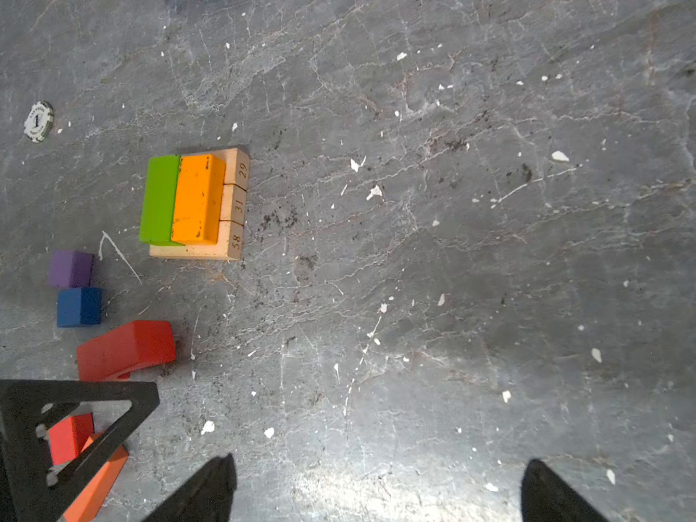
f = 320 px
the purple cube lateral displacement (millimetres; positive means left): 258
claw alignment to the tower (millimetres; use signs: + is left and up): 122, 35
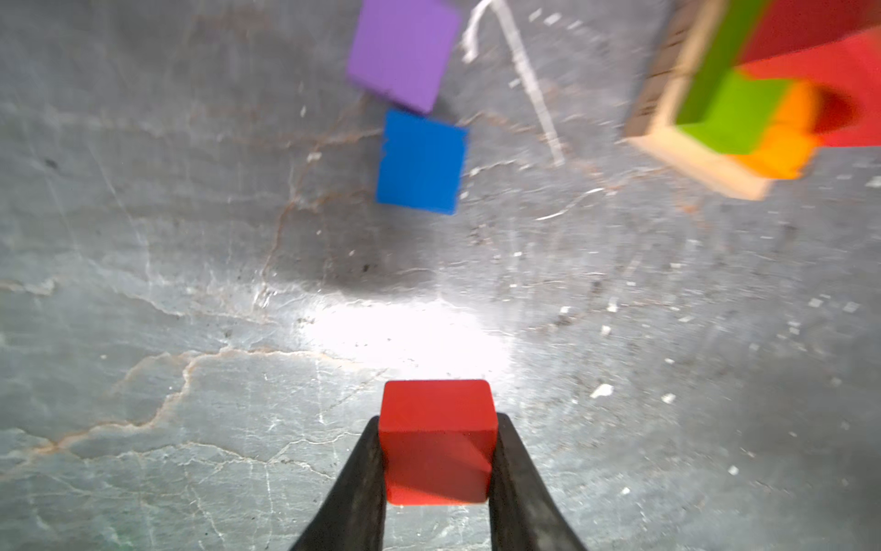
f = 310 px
the blue cube at (421, 161) lateral displacement (millimetres; count left as positive): 5
claw alignment to the purple cube at (403, 52) (millimetres; count left and up as positive): 10, 99
